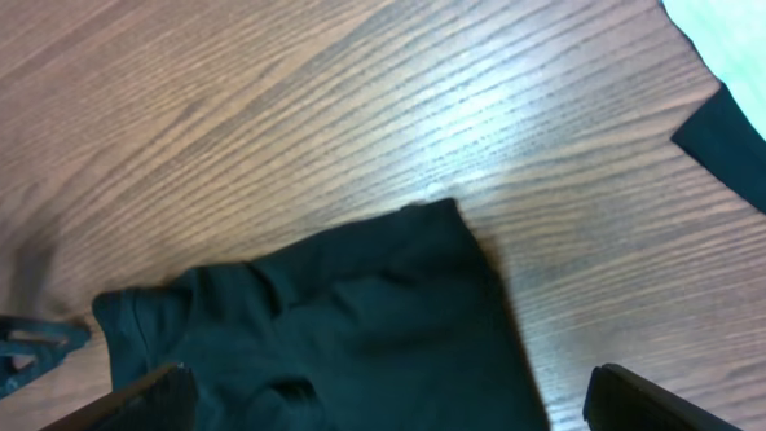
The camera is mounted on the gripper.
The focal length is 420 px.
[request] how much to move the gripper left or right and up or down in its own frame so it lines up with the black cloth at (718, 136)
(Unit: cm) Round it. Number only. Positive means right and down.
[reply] 18, -2
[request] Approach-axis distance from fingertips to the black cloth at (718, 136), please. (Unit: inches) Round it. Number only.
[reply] 6
